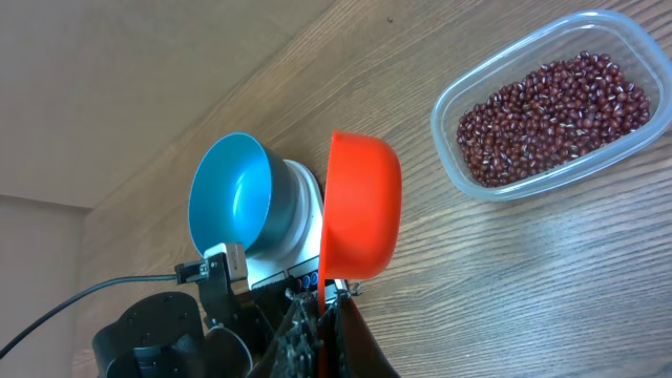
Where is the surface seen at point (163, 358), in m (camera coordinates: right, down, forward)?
(-0.119, 0.120, 0.236)

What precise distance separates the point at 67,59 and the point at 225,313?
488 mm

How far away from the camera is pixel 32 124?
0.632m

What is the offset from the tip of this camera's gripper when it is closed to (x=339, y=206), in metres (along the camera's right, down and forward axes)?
(0.002, -0.030, -0.013)

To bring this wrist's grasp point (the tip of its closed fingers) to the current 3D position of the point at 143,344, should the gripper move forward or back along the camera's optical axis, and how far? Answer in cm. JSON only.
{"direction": "forward", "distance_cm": 13.8}

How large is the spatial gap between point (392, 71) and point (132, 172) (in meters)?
0.710

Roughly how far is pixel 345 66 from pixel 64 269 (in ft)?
3.117

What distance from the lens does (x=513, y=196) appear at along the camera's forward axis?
0.266 meters

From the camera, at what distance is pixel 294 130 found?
526 millimetres

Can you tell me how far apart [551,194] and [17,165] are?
0.975m

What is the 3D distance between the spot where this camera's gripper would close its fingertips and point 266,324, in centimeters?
26.7

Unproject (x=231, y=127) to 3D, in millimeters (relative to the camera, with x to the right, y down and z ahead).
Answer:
(-188, -110, 630)

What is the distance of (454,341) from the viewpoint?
0.331 meters

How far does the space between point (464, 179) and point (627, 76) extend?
141 millimetres

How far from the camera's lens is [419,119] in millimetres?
402

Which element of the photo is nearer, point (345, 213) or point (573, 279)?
point (345, 213)

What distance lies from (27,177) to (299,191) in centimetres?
74.1

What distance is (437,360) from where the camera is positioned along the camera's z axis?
33.7 centimetres

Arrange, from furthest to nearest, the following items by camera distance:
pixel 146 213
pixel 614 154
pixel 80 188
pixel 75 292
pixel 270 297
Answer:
1. pixel 75 292
2. pixel 80 188
3. pixel 146 213
4. pixel 270 297
5. pixel 614 154

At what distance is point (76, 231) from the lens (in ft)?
3.172

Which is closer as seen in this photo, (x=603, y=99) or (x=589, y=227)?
(x=603, y=99)

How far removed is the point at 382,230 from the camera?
0.084 meters

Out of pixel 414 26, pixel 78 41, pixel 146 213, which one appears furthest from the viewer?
pixel 146 213

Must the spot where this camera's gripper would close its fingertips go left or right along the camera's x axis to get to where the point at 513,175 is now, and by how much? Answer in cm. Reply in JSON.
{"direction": "right", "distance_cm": 15.3}

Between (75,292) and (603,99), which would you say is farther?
(75,292)

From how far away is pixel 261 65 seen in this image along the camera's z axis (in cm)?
61.1

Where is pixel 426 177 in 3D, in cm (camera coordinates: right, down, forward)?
(10.5, -1.0, 38.2)
